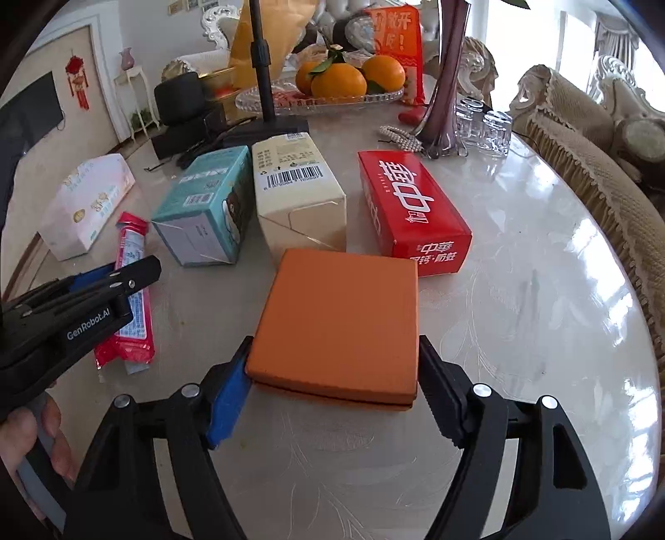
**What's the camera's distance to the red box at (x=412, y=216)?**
I'd estimate 129 mm.

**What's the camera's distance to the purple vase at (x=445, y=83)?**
I'd estimate 196 mm.

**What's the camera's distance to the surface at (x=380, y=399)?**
I'd estimate 85 mm.

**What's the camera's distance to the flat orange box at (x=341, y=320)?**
I'd estimate 101 mm.

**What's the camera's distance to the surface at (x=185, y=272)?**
I'd estimate 155 mm.

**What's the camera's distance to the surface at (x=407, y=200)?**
I'd estimate 137 mm.

